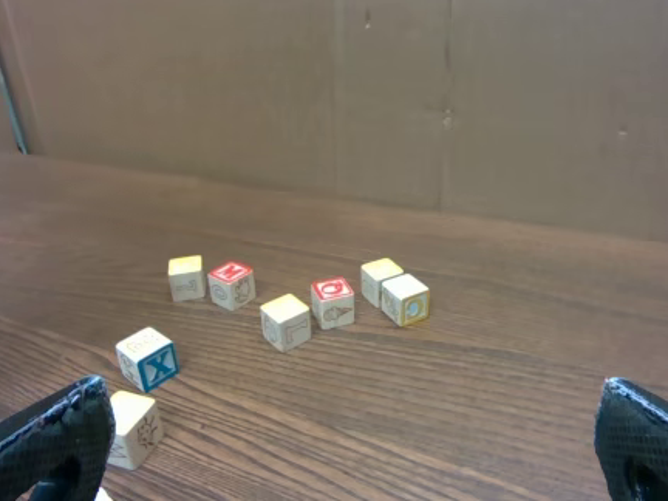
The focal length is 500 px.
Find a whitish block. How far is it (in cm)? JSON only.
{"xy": [133, 407], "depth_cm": 31.0}
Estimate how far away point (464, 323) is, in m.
0.432
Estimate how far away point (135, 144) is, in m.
0.852
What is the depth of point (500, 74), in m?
0.561
